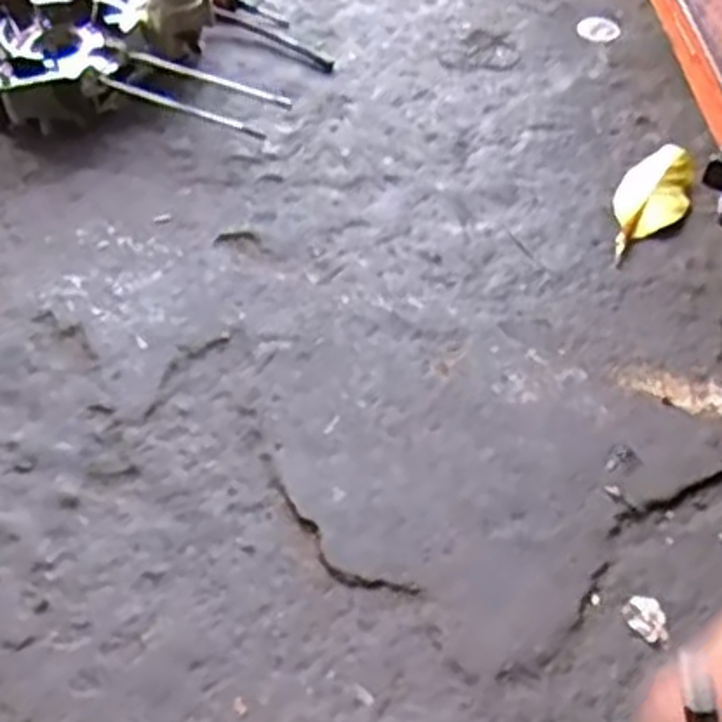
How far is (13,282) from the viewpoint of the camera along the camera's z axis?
83.4 centimetres

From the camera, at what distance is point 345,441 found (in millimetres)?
740

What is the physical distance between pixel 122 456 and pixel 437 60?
0.548 metres

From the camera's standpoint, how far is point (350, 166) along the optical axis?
37.02 inches

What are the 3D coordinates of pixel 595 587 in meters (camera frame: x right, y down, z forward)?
(0.156, 0.150, 0.677)

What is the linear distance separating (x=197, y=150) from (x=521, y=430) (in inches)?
16.39

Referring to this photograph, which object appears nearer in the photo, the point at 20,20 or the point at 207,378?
the point at 207,378

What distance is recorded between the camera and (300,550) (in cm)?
68.9

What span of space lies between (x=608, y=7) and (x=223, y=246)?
0.540m

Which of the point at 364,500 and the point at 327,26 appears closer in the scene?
the point at 364,500

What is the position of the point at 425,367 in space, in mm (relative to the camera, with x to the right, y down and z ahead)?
(50, 5, 787)

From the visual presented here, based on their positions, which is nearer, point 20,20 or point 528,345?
point 528,345

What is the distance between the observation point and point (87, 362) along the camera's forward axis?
0.783 meters

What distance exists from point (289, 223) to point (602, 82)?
363mm

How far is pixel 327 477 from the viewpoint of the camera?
28.36 inches

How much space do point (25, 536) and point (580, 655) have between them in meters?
0.380

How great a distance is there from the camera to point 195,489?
719 mm

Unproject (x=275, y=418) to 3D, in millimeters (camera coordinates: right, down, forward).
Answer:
(-64, 43, 753)

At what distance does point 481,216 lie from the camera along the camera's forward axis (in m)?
0.897

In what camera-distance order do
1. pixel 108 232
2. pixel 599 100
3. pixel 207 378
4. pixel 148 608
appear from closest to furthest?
pixel 148 608, pixel 207 378, pixel 108 232, pixel 599 100

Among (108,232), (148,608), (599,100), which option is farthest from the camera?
(599,100)

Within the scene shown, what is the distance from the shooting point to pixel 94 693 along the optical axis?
2.047ft

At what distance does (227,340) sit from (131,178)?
8.71 inches
